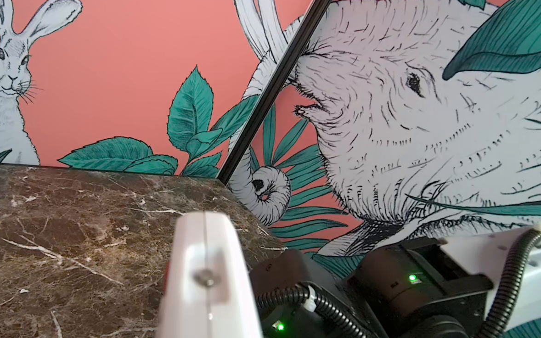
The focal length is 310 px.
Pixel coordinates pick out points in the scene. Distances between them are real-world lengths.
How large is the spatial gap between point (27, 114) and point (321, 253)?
0.764m

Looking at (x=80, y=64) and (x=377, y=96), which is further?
(x=377, y=96)

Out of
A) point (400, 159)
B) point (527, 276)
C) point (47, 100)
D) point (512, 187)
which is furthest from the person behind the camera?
point (400, 159)

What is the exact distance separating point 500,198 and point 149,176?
2.445 ft

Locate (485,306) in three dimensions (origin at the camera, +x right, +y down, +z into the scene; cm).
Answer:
(14.5, 9.1, 25.0)

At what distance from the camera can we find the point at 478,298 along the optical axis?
249 mm

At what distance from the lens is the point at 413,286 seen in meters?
0.257

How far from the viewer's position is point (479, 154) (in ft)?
2.481

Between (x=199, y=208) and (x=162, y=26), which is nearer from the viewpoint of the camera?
(x=162, y=26)

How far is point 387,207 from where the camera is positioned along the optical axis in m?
0.828

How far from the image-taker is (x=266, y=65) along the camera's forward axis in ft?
3.045

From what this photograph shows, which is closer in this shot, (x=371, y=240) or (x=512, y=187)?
(x=512, y=187)

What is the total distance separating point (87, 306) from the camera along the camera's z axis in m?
0.344

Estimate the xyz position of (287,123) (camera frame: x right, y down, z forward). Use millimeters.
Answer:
(41, -125, 971)

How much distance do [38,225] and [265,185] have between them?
677 millimetres

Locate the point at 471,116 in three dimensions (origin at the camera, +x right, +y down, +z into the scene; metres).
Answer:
(0.404, -0.098, 0.766)

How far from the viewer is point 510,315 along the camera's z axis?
0.246m

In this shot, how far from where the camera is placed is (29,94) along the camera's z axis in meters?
0.466

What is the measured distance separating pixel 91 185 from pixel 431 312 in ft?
1.829

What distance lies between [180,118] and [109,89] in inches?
8.41

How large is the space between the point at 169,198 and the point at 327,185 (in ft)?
1.422

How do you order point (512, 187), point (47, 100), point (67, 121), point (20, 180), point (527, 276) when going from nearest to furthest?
point (527, 276) → point (20, 180) → point (47, 100) → point (67, 121) → point (512, 187)

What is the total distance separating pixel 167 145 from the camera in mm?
787
